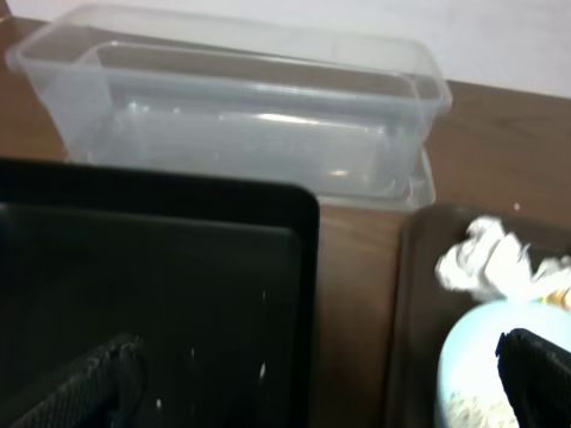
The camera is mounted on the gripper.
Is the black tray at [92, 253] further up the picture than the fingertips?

yes

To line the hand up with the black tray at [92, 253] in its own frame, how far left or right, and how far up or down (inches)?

left 6.5 inches and down 2.9 inches

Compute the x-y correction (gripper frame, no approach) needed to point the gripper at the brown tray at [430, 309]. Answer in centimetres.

right 7.6 centimetres and down 10.4 centimetres

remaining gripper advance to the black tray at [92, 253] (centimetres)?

16.4 centimetres

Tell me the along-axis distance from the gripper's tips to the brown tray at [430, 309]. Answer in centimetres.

14.0 centimetres

